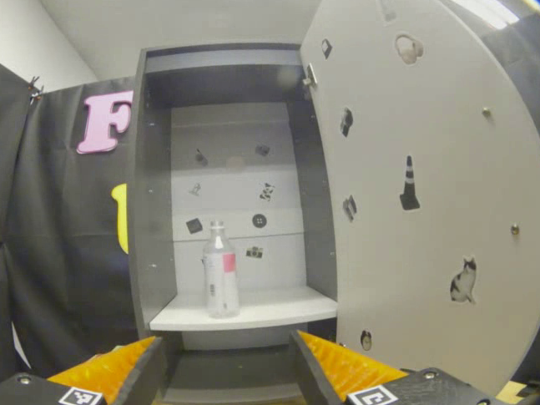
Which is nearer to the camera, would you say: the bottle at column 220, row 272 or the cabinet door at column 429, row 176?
the cabinet door
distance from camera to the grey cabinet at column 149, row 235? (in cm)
50.5 centimetres
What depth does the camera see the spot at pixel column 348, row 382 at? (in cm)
8.7 centimetres
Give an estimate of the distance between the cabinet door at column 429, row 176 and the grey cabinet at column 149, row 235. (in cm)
50.2 centimetres
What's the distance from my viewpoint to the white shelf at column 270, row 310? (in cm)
51.0 centimetres
